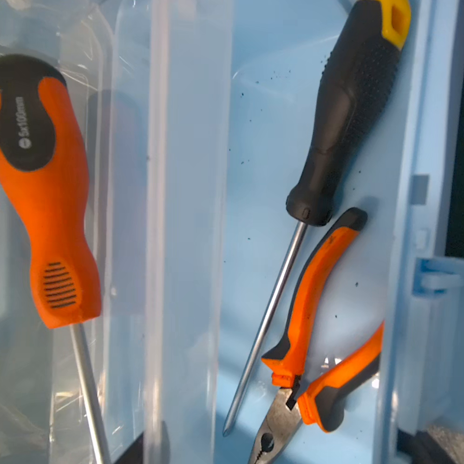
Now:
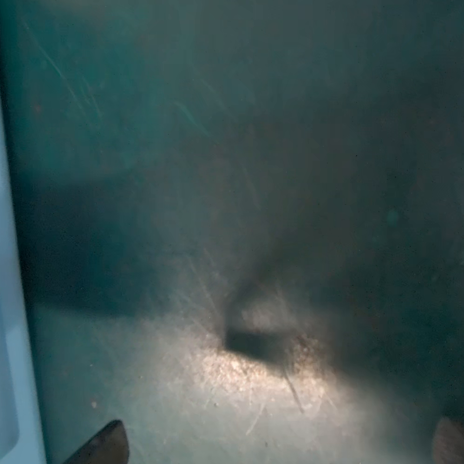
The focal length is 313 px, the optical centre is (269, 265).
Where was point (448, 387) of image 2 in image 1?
out of view
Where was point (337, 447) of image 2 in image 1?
out of view
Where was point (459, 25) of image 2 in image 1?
out of view
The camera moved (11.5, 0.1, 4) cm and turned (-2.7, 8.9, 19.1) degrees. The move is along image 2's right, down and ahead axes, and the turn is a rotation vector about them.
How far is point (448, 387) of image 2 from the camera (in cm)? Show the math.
In image 1: out of view, so can't triangulate
Estimated depth ≈ 9.4 cm
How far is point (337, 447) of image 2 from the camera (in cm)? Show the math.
In image 1: out of view, so can't triangulate
Estimated depth ≈ 11.0 cm
